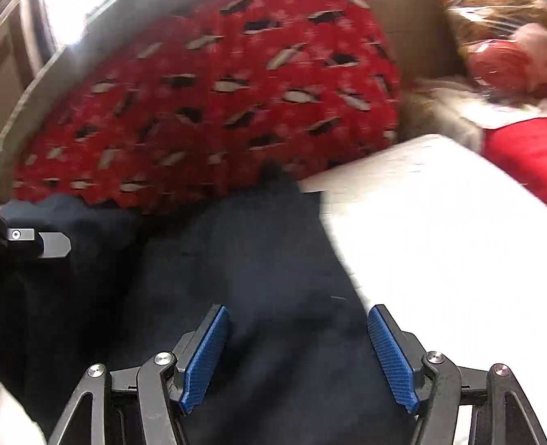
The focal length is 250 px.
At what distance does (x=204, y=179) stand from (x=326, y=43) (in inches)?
10.16

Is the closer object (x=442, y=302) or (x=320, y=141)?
(x=442, y=302)

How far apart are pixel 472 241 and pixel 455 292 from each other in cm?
5.6

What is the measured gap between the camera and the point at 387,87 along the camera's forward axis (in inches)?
12.34

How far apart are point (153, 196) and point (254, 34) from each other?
278 millimetres

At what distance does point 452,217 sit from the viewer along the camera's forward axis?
0.193m

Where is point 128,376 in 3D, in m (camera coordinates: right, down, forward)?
(-0.053, 0.053, 0.066)

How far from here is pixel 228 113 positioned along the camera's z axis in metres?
0.308

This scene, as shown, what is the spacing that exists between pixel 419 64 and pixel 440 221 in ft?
2.035

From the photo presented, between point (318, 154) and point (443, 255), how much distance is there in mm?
228

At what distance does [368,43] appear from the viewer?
275 mm

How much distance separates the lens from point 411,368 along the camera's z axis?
6.3 cm

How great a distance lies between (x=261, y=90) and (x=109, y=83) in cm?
22.6

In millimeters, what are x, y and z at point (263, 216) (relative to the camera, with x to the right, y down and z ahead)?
(-9, -6, 222)

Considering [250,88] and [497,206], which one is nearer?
[497,206]

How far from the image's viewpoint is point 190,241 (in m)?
0.232

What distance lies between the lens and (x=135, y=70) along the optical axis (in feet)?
0.853

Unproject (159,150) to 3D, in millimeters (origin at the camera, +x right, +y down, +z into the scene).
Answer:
(-165, -105, 324)

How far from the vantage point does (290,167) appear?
1.155 feet

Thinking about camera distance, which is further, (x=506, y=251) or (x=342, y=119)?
(x=342, y=119)

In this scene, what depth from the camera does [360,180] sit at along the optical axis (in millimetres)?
305
